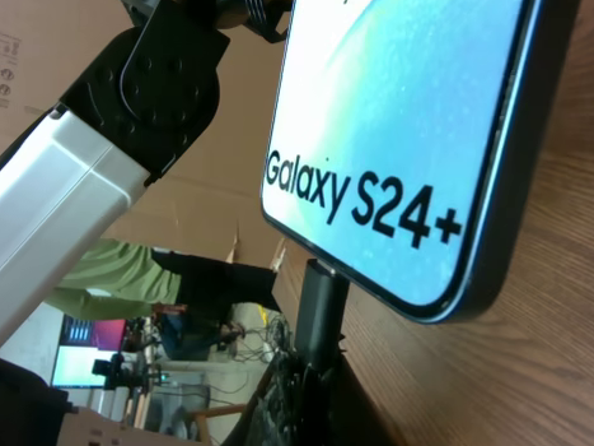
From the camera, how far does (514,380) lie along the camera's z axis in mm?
353

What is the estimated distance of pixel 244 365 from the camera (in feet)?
9.825

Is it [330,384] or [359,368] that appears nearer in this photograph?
[330,384]

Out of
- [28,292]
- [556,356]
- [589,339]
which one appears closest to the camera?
[28,292]

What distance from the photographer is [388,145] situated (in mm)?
64

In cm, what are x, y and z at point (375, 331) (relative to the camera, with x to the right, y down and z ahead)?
(10.7, 14.7, 55.2)

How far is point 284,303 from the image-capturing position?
2.786 feet

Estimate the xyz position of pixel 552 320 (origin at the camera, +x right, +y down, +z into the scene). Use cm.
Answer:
(21.5, 8.2, 33.3)

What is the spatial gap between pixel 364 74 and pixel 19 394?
1.049ft

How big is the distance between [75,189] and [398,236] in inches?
7.73

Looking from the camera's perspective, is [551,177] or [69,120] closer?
[69,120]

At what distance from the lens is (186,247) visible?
0.829m

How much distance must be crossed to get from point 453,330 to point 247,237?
0.520m

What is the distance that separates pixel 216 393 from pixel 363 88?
3.102 m

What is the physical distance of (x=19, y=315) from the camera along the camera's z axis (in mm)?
225

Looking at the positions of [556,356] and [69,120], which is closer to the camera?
[69,120]

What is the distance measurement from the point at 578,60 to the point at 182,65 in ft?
1.165

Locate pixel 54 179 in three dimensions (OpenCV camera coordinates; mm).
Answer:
(-118, -21, 207)

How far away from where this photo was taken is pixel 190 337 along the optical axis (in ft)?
10.599

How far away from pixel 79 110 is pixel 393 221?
189 mm

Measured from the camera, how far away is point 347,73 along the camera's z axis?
0.254ft

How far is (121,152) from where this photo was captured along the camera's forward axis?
208mm

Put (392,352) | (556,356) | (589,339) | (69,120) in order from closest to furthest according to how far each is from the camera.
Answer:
(69,120) < (589,339) < (556,356) < (392,352)
